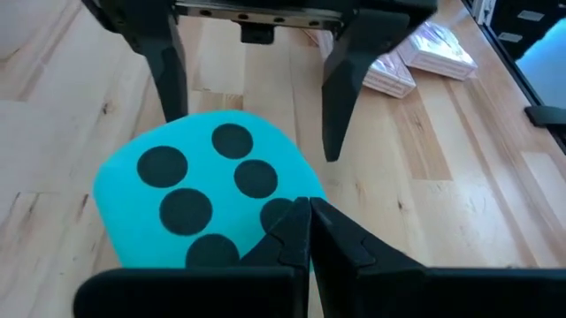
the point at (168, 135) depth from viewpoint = 112mm
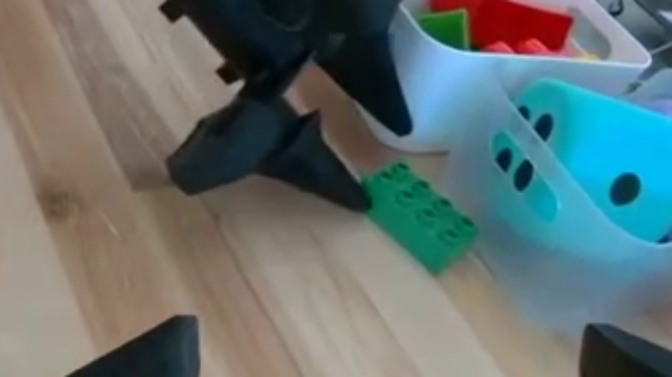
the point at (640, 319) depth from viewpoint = 380mm
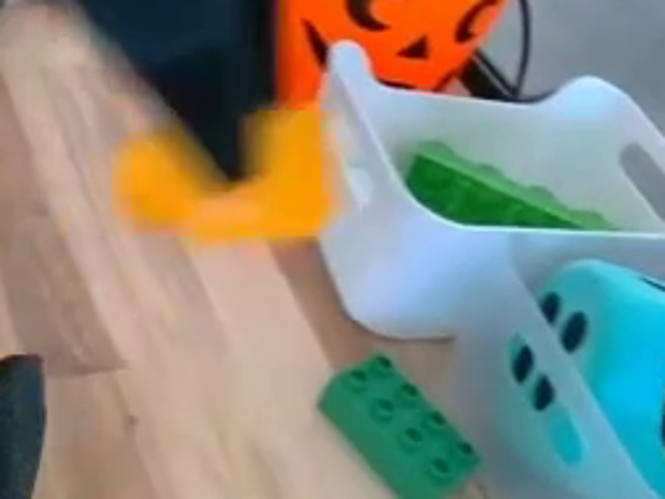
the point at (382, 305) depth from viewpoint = 397mm
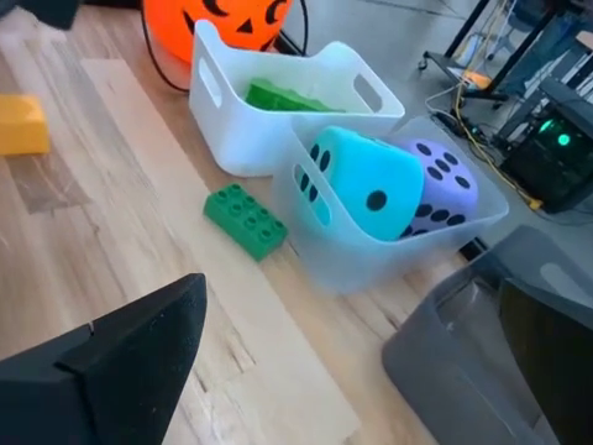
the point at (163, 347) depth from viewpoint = 84mm
